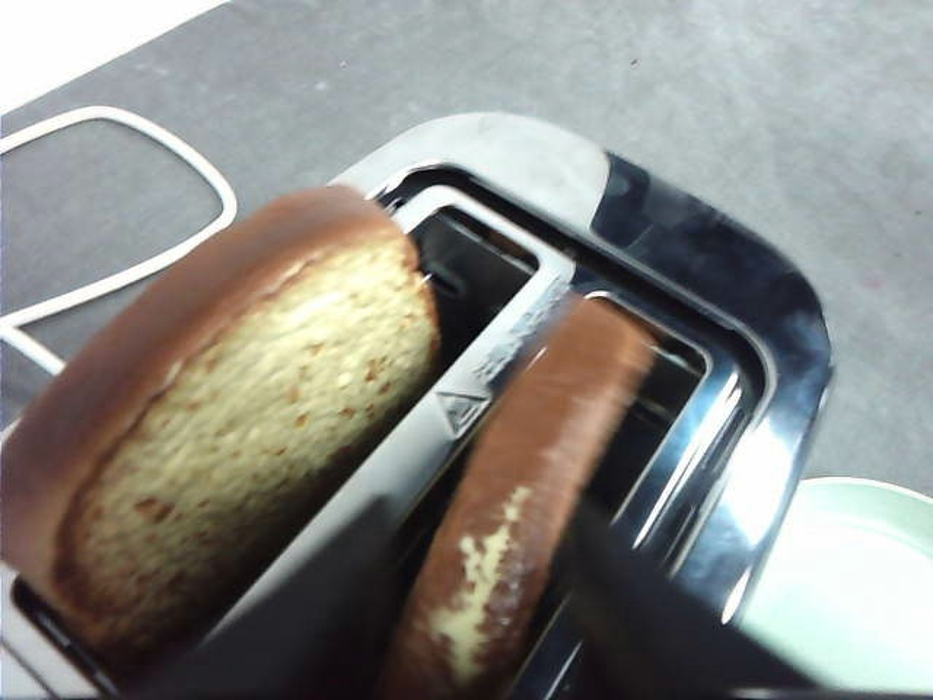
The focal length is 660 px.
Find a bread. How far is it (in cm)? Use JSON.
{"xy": [532, 439], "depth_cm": 10.9}
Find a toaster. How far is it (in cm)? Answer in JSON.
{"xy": [729, 292], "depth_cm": 18.7}
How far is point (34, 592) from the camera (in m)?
0.131
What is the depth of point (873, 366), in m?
0.410
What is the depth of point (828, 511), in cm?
35.3
